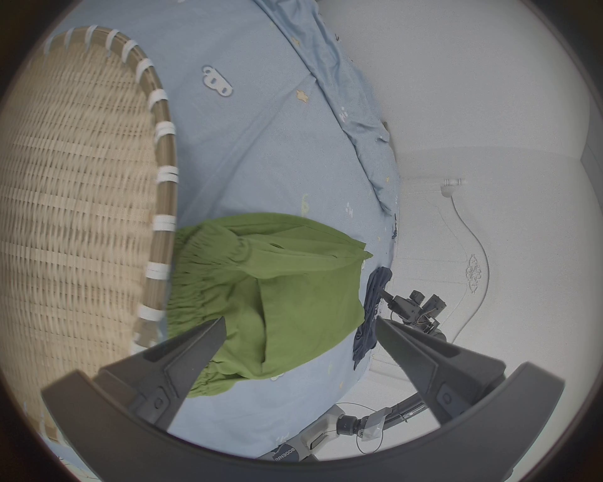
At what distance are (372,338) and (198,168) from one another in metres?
0.814

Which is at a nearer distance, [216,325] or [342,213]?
[216,325]

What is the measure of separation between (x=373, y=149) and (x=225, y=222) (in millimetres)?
584

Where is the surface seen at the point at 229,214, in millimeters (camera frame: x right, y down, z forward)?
(-80, -30, 172)

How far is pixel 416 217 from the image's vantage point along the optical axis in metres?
1.020

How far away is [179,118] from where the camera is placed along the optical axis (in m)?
0.115

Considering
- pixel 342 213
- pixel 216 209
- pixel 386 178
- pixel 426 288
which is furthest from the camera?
pixel 426 288

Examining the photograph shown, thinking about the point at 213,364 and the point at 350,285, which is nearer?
the point at 213,364

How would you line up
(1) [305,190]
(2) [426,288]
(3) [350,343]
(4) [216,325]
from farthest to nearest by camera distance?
(2) [426,288] > (3) [350,343] > (1) [305,190] > (4) [216,325]

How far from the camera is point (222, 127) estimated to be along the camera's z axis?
154 mm

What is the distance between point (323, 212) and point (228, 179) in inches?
8.14

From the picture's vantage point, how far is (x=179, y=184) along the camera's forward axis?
0.414ft

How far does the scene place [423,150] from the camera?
1.248 metres

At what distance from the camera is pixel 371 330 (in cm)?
64.2

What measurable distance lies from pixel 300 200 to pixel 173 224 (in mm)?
216

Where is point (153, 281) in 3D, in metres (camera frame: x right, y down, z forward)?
(-0.075, 0.020, 0.063)

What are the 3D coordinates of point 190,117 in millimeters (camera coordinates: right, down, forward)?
(-116, -130, 124)

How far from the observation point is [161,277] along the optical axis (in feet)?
0.219

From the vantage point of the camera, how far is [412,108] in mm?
949

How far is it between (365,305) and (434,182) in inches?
45.26

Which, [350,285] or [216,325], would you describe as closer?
[216,325]

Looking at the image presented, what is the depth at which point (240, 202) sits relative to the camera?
7.18 inches

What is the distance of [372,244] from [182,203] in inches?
25.22
